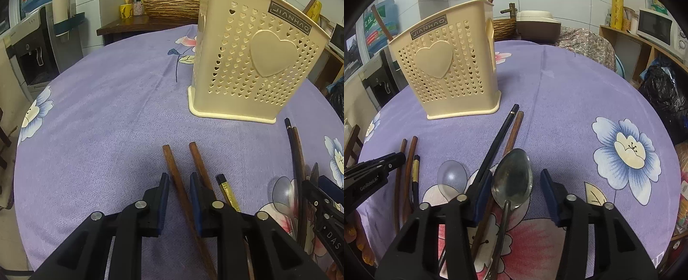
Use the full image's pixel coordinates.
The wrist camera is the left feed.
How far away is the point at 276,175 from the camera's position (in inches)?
5.23

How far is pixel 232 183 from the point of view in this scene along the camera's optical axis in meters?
0.129

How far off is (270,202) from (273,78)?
130 millimetres

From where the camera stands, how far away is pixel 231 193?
11.9 cm

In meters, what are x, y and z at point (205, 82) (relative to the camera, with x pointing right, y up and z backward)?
(0.033, 0.057, -0.137)

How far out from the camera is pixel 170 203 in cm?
11.7

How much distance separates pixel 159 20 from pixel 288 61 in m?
0.718

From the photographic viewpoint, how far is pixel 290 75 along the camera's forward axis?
0.109m

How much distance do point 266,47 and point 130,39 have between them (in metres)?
0.368

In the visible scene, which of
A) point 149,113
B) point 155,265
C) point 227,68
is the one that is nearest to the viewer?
point 155,265

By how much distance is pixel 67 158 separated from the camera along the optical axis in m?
0.132

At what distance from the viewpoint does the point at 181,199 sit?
0.118m

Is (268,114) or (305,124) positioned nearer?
(268,114)

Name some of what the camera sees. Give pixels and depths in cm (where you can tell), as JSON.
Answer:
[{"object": "cream perforated utensil holder", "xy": [251, 75], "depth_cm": 12.0}, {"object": "purple flowered tablecloth", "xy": [107, 122], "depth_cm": 16.1}, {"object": "water dispenser", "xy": [36, 51]}, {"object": "brown chopstick", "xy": [170, 158], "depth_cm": 13.9}]

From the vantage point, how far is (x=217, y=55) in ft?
0.355

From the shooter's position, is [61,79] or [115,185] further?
[61,79]

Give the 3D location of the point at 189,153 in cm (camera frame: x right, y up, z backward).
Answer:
(1.7, -1.4, -14.5)

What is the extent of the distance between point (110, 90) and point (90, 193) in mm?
146
